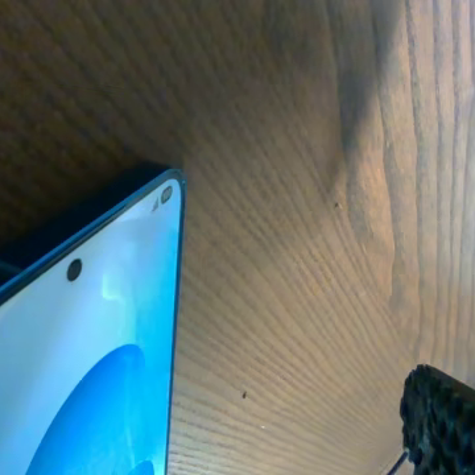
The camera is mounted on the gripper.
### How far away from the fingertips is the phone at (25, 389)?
About 3.8 centimetres from the phone at (25, 389).

